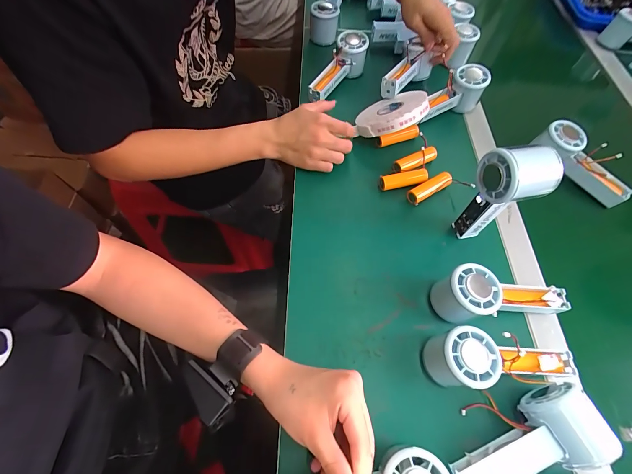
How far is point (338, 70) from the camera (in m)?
0.516
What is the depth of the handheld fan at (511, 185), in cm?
36.8
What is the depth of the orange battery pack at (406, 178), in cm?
45.7
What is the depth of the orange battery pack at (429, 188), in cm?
44.9
